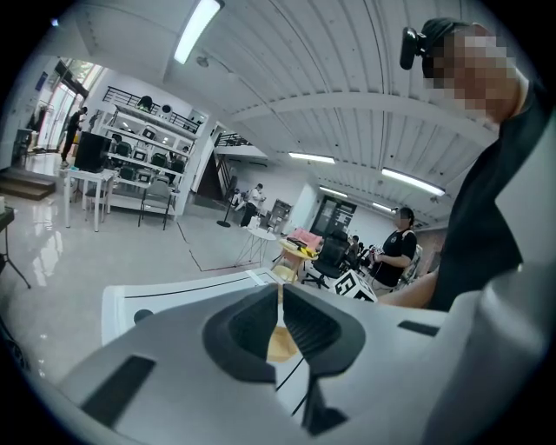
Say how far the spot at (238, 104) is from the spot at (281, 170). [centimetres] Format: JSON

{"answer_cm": 278}

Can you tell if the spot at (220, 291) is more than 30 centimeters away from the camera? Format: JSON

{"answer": true}

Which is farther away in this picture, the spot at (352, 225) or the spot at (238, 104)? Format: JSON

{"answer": "spot at (352, 225)"}

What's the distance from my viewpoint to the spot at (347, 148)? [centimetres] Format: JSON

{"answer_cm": 243}

